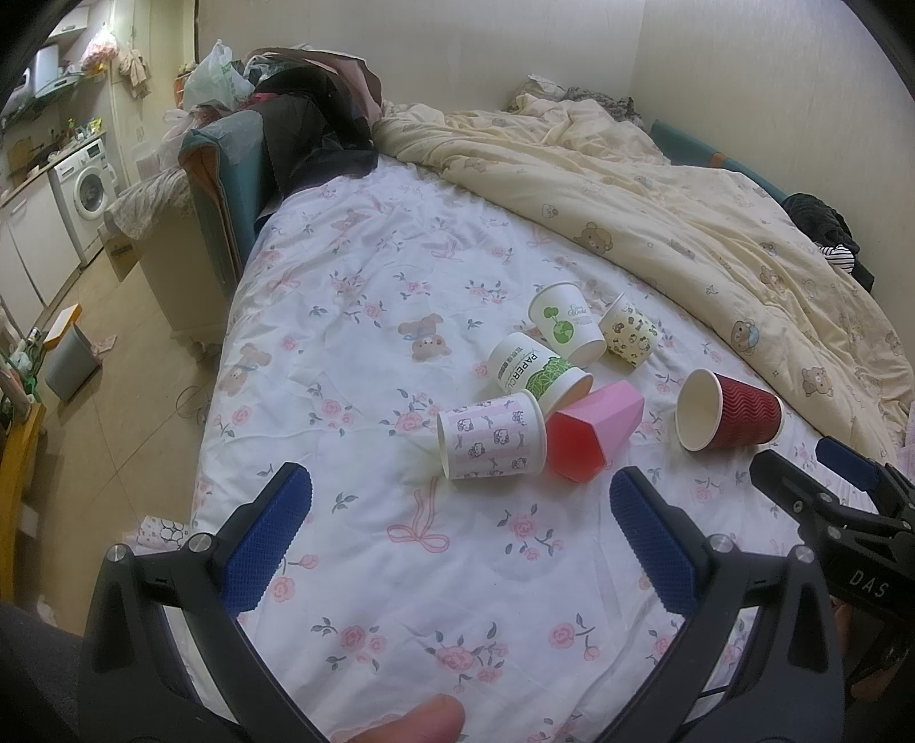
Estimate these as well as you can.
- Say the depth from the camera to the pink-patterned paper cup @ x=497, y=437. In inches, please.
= 9.7
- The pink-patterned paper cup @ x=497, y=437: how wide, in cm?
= 7.7
